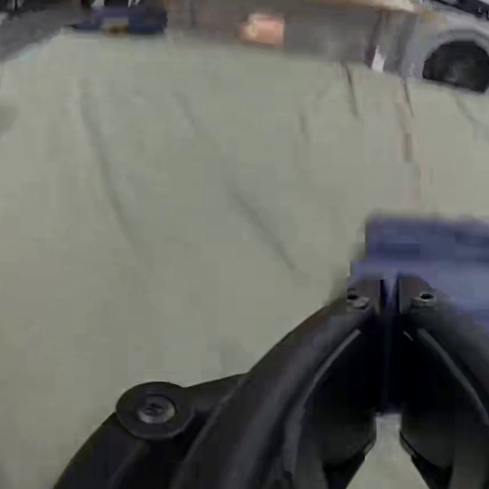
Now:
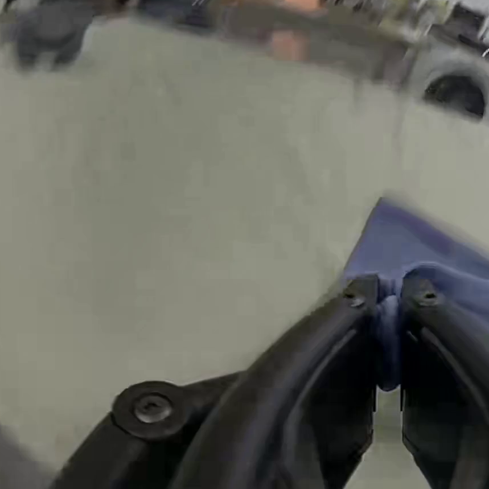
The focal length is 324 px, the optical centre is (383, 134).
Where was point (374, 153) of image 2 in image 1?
[376, 176]
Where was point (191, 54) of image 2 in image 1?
[130, 66]
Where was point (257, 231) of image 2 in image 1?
[220, 365]
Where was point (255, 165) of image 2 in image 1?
[205, 240]
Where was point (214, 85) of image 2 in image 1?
[153, 107]
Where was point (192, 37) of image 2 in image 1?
[136, 41]
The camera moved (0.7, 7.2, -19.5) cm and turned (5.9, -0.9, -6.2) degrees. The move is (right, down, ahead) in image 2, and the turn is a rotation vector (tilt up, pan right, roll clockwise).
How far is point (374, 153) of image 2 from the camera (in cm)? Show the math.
Match in image 1: (376, 176)
Lens distortion: small
Without the rotation = (376, 176) rotated by (-5.9, 0.9, 6.2) degrees = (375, 210)
Disparity in y = 210 - 153 = 57 px
Pixels from centre = 210 - 134 = 76 px
Depth = (focal length * move down - pixels from centre * move ahead) / disparity = (324 * 7.2 - 76 * (-19.5)) / 57 = (2332.8 - (-1482)) / 57 = 3814.8 / 57 = 66.9 cm
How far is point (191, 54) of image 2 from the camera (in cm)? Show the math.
Match in image 1: (130, 66)
Lens distortion: too large to triangulate
Depth by eye ≈ 75.3 cm
